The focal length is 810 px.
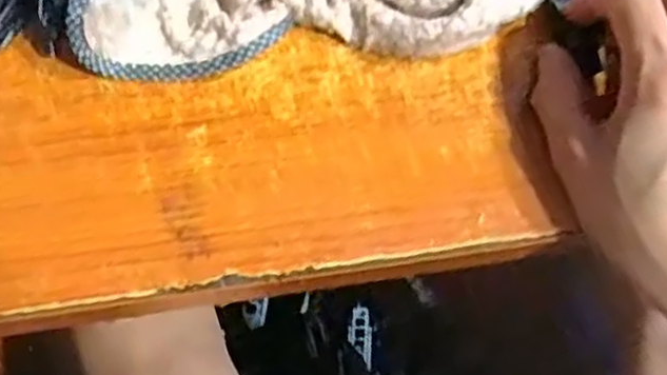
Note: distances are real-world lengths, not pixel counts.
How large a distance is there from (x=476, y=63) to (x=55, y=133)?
181 mm

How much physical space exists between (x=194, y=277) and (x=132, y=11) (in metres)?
0.113

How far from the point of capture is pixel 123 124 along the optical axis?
1.080ft

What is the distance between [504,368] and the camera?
0.698m

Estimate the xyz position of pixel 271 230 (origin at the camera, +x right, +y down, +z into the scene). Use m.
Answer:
(-0.025, 0.017, 0.319)

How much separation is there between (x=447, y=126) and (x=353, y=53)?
0.052 meters

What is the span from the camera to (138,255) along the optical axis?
31.1cm

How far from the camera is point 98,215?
0.316 m

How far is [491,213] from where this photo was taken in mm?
329

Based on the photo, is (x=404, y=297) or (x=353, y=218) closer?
(x=353, y=218)

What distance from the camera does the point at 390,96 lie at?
1.130ft

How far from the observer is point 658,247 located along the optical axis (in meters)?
0.300

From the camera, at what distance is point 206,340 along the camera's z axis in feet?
1.746

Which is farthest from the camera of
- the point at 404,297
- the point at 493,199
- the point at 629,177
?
the point at 404,297

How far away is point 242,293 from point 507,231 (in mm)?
107

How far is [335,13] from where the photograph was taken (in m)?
0.346

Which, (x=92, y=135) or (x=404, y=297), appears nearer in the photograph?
(x=92, y=135)

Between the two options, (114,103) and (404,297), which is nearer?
(114,103)

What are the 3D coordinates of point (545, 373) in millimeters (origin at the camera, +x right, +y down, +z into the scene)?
(174, 154, 697)

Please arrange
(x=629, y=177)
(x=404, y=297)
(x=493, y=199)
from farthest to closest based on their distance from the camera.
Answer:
(x=404, y=297)
(x=493, y=199)
(x=629, y=177)

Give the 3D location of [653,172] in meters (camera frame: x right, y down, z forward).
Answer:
(0.113, -0.006, 0.297)

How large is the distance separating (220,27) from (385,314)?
41.7cm
